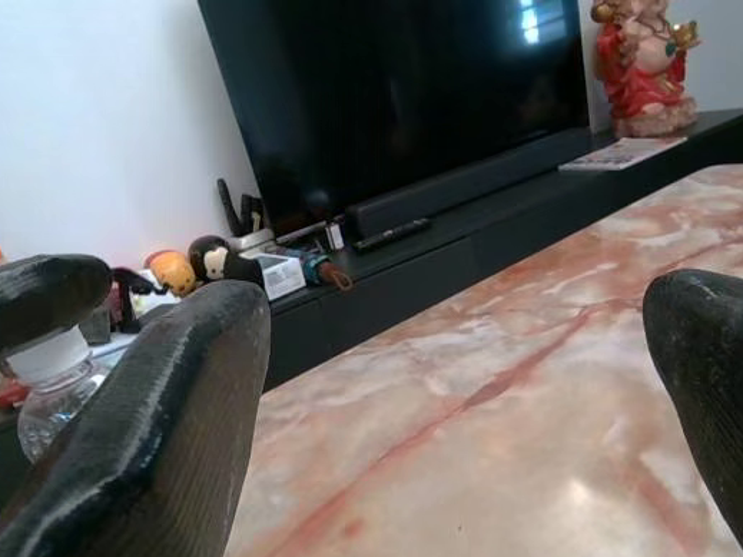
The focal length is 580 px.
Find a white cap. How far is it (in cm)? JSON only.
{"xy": [49, 358], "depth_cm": 22.6}
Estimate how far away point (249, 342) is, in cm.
8.8
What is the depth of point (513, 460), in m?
0.302
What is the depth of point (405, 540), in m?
0.271
